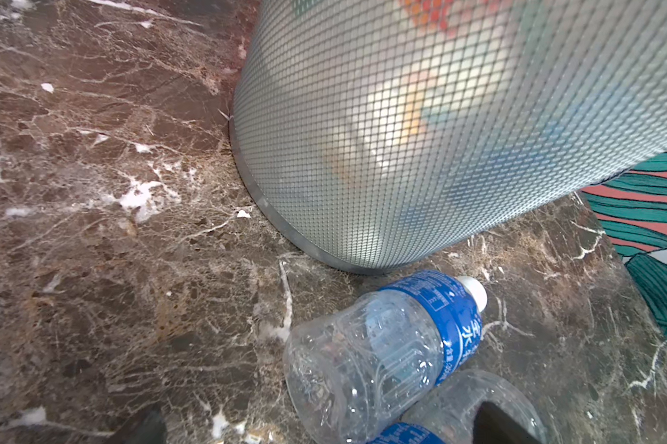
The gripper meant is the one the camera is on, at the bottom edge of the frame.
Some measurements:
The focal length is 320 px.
Lateral offset, tool tip to the bottle seen at (368,357)? 2.7 cm right.
Give the along-axis distance from the fingertip plane to the bottle seen at (368,357). 5.5 cm.
